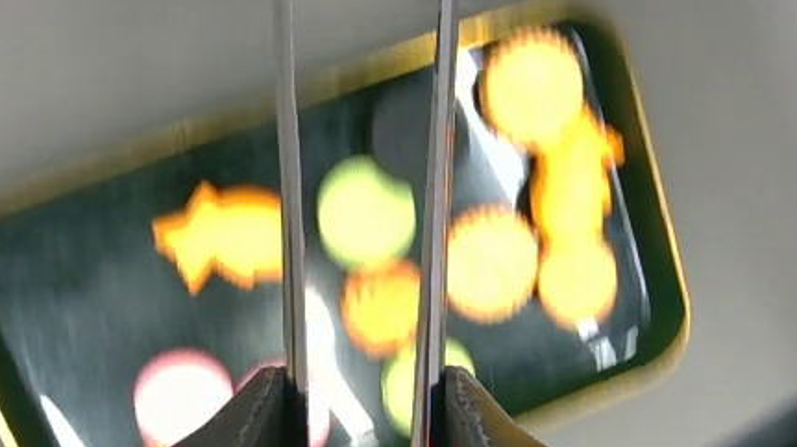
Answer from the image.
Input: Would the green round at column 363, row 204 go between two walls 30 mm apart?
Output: nope
